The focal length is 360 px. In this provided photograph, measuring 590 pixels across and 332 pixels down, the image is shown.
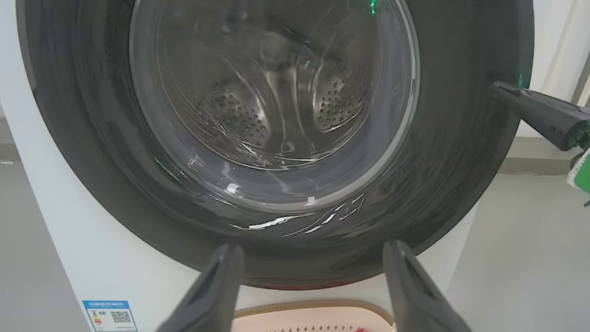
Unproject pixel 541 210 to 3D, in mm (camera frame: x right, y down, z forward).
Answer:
(848, 147, 1136)

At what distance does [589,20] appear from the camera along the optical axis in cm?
140.7

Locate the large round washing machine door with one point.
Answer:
(78, 118)

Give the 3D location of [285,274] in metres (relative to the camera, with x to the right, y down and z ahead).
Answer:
(-0.013, 0.151, 0.481)

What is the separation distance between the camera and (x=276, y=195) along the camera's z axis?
0.504m

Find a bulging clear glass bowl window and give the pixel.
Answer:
(273,67)

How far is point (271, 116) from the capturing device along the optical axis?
1.610 ft

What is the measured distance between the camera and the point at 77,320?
0.685m

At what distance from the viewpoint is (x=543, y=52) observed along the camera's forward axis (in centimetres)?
138.5

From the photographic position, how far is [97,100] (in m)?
0.414

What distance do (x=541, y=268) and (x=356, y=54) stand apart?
0.813 m

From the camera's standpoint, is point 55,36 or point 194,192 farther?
point 194,192

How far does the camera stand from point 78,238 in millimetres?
504

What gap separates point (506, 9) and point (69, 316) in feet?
2.836

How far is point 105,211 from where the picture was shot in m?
0.487

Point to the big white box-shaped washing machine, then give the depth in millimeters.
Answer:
[70,257], 517 millimeters

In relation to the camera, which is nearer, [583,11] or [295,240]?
[295,240]

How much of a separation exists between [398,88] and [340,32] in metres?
0.093

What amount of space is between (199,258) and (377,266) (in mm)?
238
